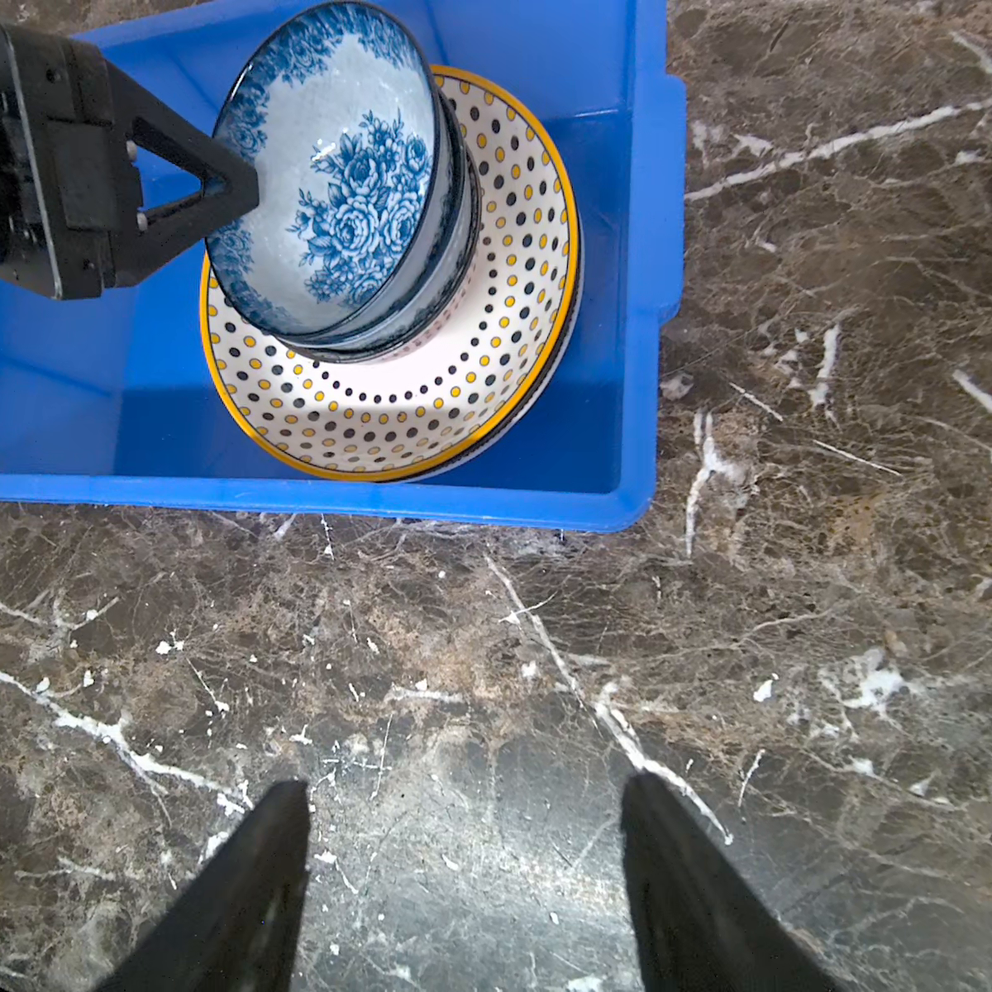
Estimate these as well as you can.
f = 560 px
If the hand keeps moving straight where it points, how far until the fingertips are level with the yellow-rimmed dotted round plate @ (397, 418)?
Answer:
8.6 in.
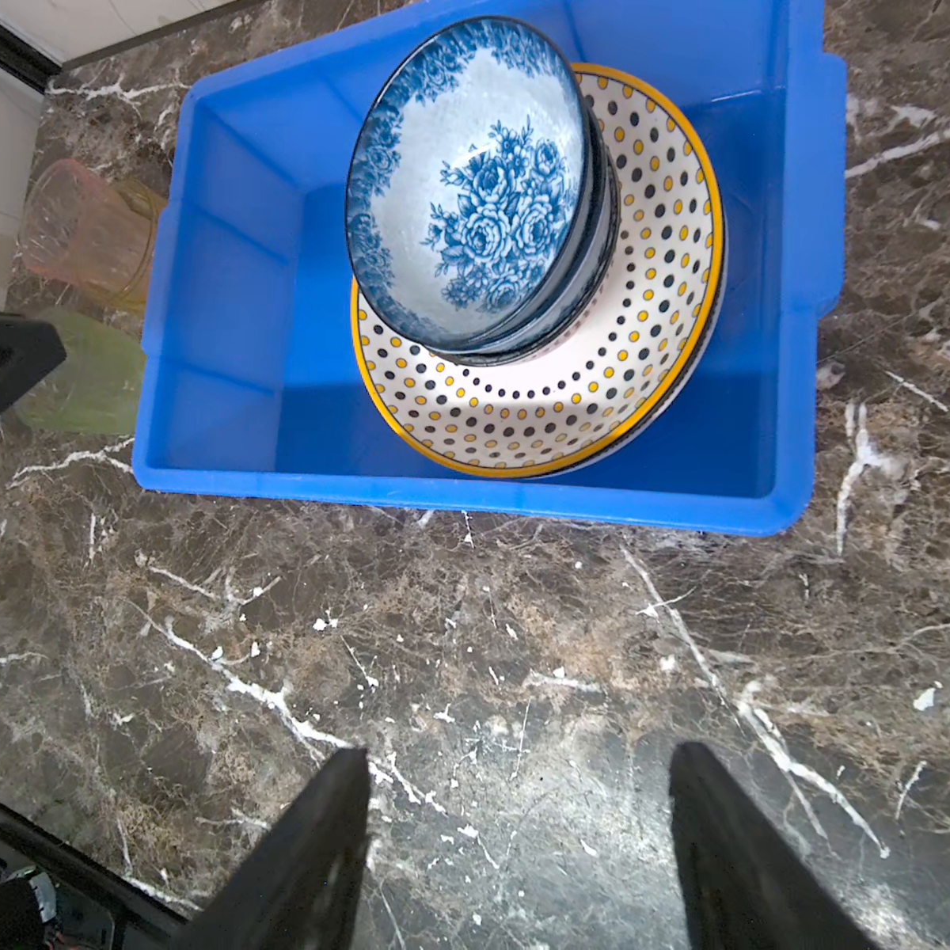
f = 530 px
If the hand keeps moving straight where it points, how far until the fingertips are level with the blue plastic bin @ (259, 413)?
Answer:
11.9 in.
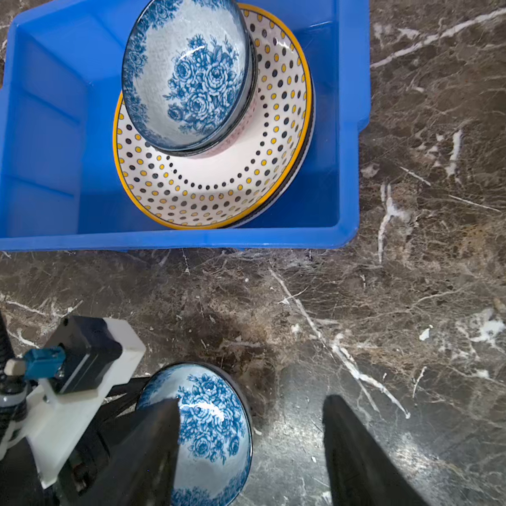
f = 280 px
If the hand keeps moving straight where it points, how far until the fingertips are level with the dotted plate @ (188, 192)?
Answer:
8.8 in.
